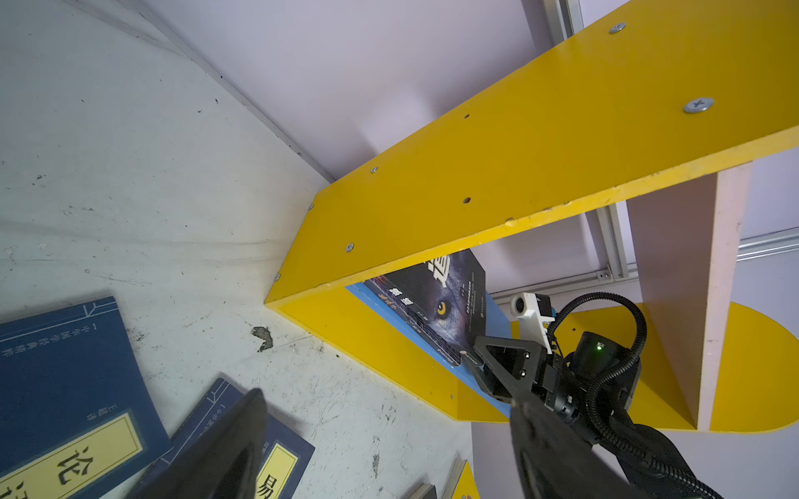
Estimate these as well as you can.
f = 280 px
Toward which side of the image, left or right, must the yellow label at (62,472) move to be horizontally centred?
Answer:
right
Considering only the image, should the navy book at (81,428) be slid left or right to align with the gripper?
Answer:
right
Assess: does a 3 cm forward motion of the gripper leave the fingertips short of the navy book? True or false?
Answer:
true
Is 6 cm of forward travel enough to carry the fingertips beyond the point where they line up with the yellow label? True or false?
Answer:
true
